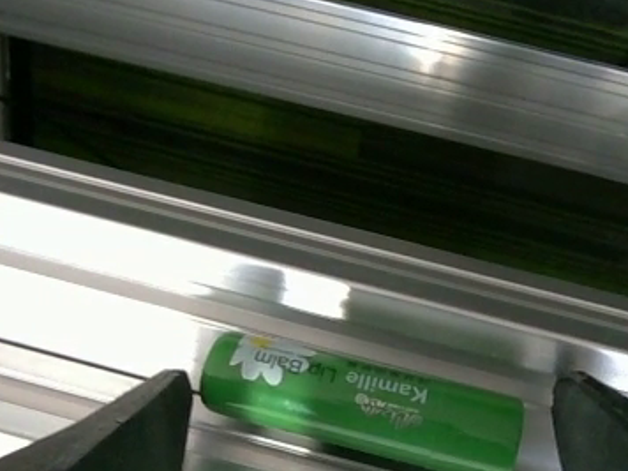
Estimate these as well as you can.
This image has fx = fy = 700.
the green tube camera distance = 0.141 m
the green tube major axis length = 0.067 m
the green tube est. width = 0.018 m
